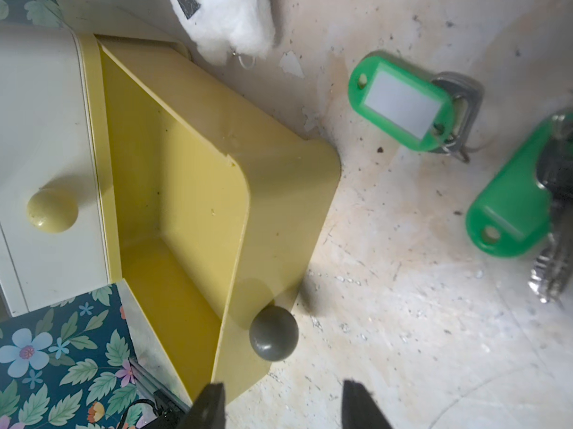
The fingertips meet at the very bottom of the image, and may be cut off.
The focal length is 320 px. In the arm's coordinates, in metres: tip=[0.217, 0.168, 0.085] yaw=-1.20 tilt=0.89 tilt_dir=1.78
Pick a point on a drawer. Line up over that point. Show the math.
Drawer: pixel (189, 200)
Spot straight below the gripper: (413, 302)
Gap right in the image ≈ -0.203 m
Gap up in the image ≈ 0.000 m
Image right, in the arm's axes = (cos(yaw), sin(yaw)) = (cos(-1.20), sin(-1.20)) = (0.362, -0.932)
Image up, in the arm's axes = (-sin(yaw), cos(yaw)) = (0.932, 0.362)
Move = gap right · image right + gap up · image up = -0.203 · (0.362, -0.932) + 0.000 · (0.932, 0.362) = (-0.073, 0.189) m
Target = tip + move = (0.217, 0.168) + (-0.073, 0.189) = (0.144, 0.357) m
Distance to move = √((-0.073)² + 0.189²) = 0.203 m
Lined up before moving (within 0.02 m)? 0.203 ≥ 0.02, so no
